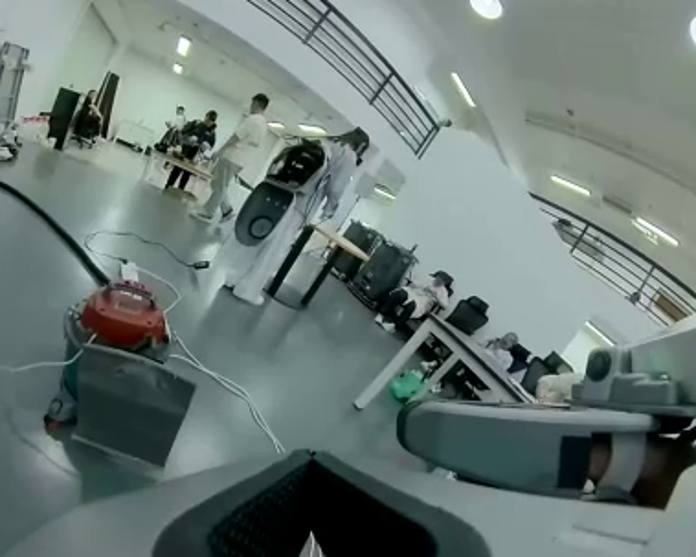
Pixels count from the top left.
Q1. Does the camera see pixel (384, 70) at a greater distance than pixel (85, 252)? (yes/no)
A1. yes

Q2. How far back from the lens is pixel (386, 186)? I need it in m.
A2. 5.69 meters

Q3. What depth would a depth sensor at the camera report for pixel (393, 438)? I need it in m.
A3. 1.62 meters

Q4. Which is the more faraway one, pixel (526, 118) or pixel (408, 215)?
A4. pixel (526, 118)

Q5. What is the Euclidean distance between pixel (362, 120) and pixel (526, 118)? I need it in m.
A5. 4.48 meters

